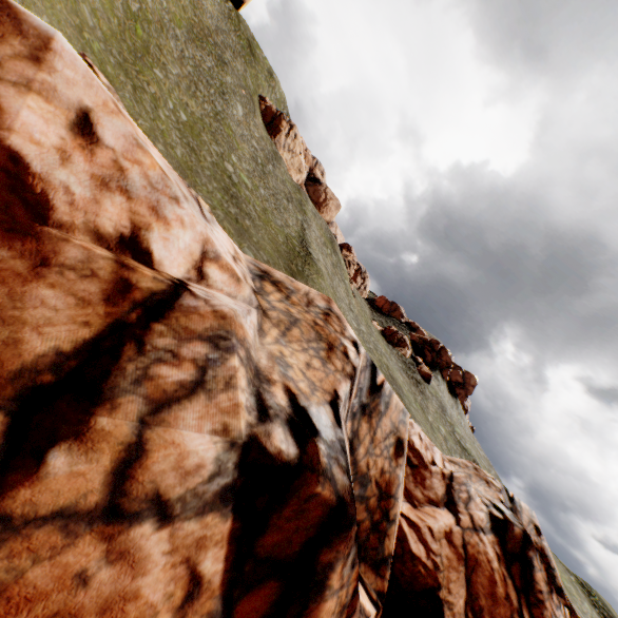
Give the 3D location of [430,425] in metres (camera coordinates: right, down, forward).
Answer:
(16.46, 15.69, 45.60)

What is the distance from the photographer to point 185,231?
497cm

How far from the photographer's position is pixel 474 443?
211ft

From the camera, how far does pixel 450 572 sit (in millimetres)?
12557

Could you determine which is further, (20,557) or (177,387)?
(177,387)

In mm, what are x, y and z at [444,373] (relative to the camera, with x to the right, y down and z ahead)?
(27077, 12912, 67183)

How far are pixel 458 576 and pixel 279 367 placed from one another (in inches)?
505

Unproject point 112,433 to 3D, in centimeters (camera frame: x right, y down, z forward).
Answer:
(-201, 127, 351)

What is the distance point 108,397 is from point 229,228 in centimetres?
2280

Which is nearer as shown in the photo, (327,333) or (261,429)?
(261,429)

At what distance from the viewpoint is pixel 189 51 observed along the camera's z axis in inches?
1446

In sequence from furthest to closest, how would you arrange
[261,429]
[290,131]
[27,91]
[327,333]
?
[290,131], [327,333], [261,429], [27,91]

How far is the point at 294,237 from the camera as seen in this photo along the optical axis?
128 ft

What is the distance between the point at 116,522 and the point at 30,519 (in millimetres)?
702

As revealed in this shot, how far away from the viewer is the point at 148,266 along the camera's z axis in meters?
4.49

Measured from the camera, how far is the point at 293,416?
5253mm

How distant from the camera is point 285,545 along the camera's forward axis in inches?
186

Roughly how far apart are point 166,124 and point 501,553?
3273cm

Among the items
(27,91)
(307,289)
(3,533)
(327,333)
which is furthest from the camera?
(307,289)

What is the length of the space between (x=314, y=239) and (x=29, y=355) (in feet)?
148

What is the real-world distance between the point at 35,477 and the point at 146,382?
47.7 inches

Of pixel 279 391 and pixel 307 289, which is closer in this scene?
pixel 279 391

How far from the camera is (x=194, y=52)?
125 ft
